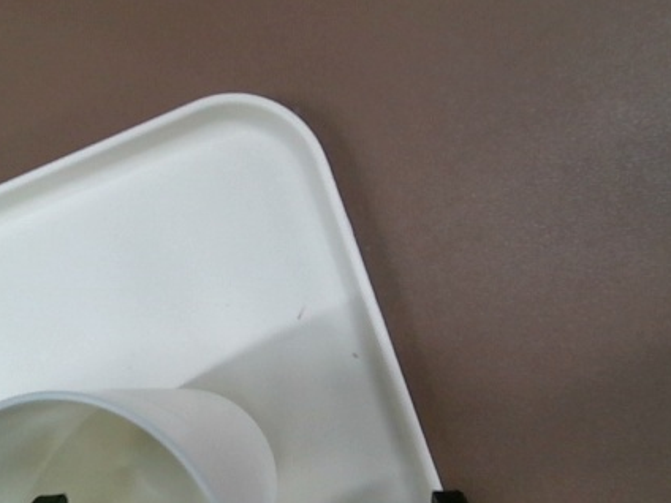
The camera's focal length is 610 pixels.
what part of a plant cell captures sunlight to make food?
the chloroplast
distance from camera to the spot at 290,454? Report lengths in cm.
19.6 centimetres
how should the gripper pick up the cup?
gently, without squeezing too hard
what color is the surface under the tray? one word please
brown
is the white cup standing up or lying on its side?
the cup looks like it's standing upright.
What's the distance from my viewpoint to the tray at 176,245? Report lengths in cm.
20.6 centimetres
Length of the straight line joining the spot at 356,190 and the tray at 176,245? Report lengths in cm.
6.4 centimetres
